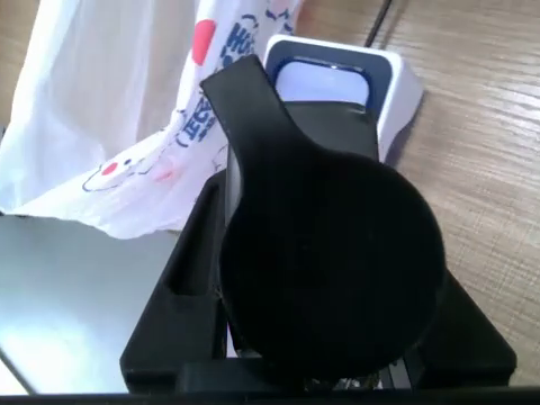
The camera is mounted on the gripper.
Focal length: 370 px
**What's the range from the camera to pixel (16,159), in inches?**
about 11.5 inches

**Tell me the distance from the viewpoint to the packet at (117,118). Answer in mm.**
about 348 millimetres

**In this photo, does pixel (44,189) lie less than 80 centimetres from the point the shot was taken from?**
yep

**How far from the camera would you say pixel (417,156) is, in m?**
about 0.239 metres

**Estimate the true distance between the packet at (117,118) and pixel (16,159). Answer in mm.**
about 94 millimetres

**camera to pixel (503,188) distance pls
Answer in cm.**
about 21.5 centimetres

